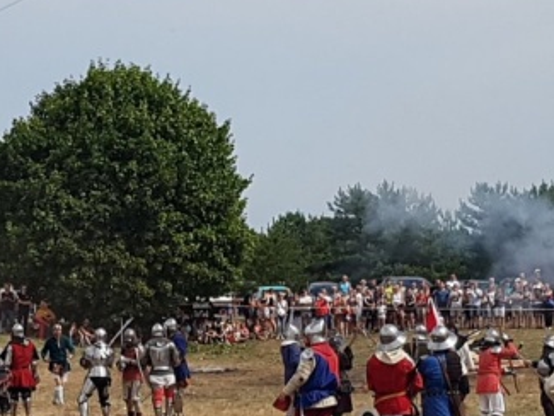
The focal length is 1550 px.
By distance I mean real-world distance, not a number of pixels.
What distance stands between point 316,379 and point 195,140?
91.3 ft

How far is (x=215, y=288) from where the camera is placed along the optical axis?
1772 inches

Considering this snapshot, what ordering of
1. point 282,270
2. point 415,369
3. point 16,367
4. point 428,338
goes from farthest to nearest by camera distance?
point 282,270 → point 16,367 → point 428,338 → point 415,369

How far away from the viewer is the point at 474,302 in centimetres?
4360

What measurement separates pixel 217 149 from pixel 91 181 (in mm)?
4407

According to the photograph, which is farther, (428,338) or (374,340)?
(374,340)

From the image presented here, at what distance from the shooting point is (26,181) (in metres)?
45.5

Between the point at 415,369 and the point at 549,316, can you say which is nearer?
the point at 415,369

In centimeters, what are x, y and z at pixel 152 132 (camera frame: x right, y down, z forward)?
(-367, -223, 4561)

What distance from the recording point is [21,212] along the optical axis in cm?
4545

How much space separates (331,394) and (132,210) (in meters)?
25.9

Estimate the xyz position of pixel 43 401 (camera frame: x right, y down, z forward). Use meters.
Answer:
(-4.87, 4.04, 31.97)

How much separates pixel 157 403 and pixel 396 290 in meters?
18.0

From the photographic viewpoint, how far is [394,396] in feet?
60.4

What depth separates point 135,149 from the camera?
45040 mm

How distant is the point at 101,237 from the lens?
43.8 meters

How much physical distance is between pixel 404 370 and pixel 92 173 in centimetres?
2739

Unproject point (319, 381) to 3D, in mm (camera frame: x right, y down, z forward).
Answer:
(523, 2127, 18966)

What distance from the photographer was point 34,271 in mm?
44273

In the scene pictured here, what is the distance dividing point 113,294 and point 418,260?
77.1 ft

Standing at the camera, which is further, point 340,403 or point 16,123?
point 16,123

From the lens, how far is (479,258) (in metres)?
60.9

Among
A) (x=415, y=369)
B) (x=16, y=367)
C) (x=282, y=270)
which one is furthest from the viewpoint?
(x=282, y=270)
